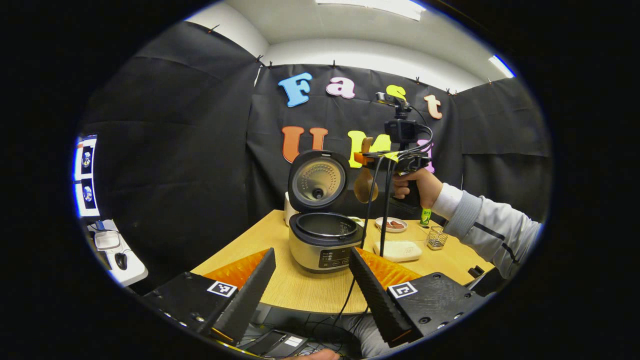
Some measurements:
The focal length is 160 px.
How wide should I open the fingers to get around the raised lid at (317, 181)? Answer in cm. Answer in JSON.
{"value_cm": 21.3}
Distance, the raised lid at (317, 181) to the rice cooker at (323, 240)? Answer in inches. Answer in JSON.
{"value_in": 9.9}
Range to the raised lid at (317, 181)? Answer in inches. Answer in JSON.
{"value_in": 22.5}
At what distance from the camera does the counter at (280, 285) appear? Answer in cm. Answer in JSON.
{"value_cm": 32.8}
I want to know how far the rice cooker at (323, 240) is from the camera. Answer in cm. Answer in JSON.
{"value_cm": 38.9}
